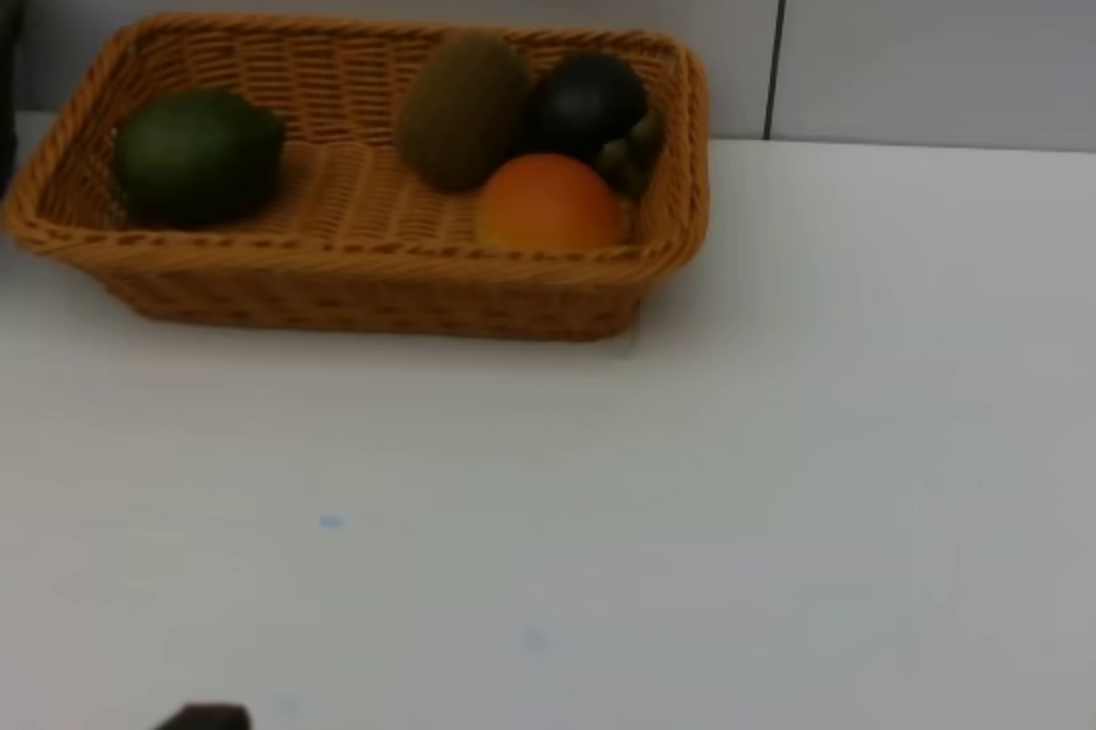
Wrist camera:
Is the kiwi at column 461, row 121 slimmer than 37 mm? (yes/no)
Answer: no
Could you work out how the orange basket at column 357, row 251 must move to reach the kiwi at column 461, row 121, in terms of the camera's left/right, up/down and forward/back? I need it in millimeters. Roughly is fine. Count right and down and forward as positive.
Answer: (33, -87, 104)
